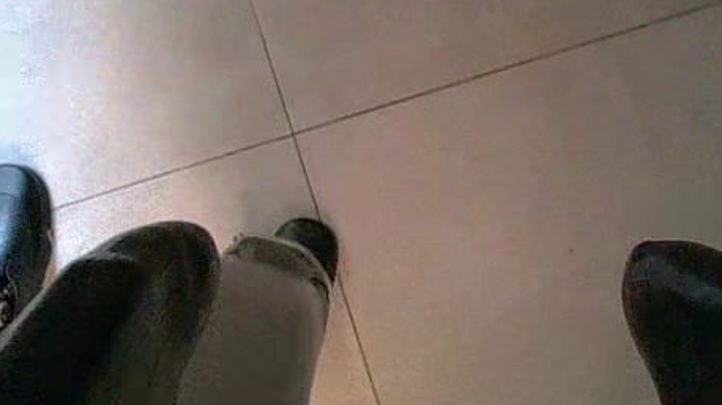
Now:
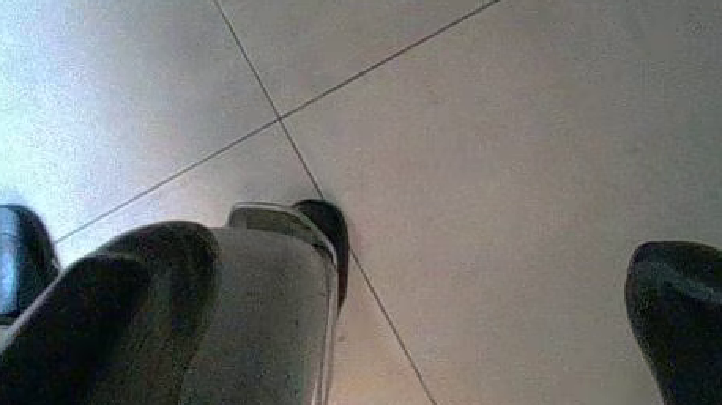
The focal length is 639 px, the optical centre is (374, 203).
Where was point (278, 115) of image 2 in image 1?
[292, 131]
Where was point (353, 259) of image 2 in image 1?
[338, 281]
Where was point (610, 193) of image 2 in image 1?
[593, 265]
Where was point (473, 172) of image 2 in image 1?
[468, 221]
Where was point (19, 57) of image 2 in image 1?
[48, 23]
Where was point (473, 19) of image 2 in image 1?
[495, 76]
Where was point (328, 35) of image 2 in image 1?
[355, 63]
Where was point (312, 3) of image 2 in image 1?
[346, 30]
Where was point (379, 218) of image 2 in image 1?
[370, 247]
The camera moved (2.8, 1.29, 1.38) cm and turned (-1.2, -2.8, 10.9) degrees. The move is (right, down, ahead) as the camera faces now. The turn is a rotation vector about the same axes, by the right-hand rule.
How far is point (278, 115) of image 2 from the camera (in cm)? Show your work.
In image 1: (292, 131)
Lens distortion: small
With the camera's turn undone = (292, 131) rotated by (1.2, 2.8, -10.9) degrees = (310, 132)
Parallax in x = 310 − 278 = 32 px
Pixels from centre = 310 − 374 = -64 px
Depth = (focal length × move right − pixels from centre × move ahead) / parallax = (639 × 2.8 − (-64) × 1.38) / 32 = (1789.2 − (-88.32)) / 32 = 1877.52 / 32 = 58.7 cm
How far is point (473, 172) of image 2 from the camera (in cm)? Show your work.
In image 1: (468, 221)
Lens distortion: small
With the camera's turn undone = (468, 221) rotated by (1.2, 2.8, -10.9) degrees = (500, 187)
Parallax in x = 500 − 473 = 27 px
Pixels from centre = 500 − 374 = 126 px
Depth = (focal length × move right − pixels from centre × move ahead) / parallax = (639 × 2.8 − 126 × 1.38) / 27 = (1789.2 − 173.88) / 27 = 1615.32 / 27 = 59.8 cm
